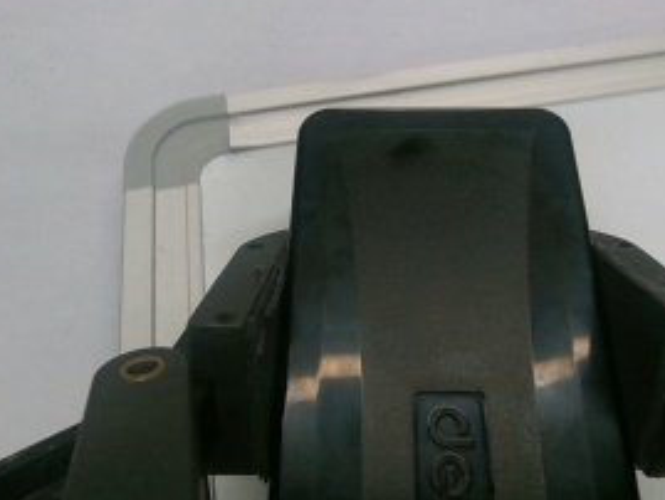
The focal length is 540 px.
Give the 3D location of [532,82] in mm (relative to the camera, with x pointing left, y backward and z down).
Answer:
(-51, -133, -42)

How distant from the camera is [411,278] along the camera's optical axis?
0.270 ft

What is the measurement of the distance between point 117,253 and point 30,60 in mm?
75

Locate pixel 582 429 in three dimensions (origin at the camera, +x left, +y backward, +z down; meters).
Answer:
(-0.034, -0.071, 0.025)

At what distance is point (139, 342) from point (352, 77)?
8.1 cm

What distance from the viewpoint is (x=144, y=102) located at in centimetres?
15.3

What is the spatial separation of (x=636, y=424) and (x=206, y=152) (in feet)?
0.346

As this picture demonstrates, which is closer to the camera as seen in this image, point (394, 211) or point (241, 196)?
point (394, 211)

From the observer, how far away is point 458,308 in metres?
0.079

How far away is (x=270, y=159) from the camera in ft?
0.427

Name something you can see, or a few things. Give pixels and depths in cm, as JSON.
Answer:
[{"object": "black whiteboard eraser", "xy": [433, 340], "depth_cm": 7.7}]

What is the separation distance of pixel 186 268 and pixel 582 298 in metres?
0.079

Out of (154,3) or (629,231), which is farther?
(154,3)

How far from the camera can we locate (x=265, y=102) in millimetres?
136

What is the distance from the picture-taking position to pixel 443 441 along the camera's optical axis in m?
0.070

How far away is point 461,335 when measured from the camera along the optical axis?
0.077 meters

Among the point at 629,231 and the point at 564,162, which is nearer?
the point at 564,162

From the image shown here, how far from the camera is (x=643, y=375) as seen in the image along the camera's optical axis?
0.229ft
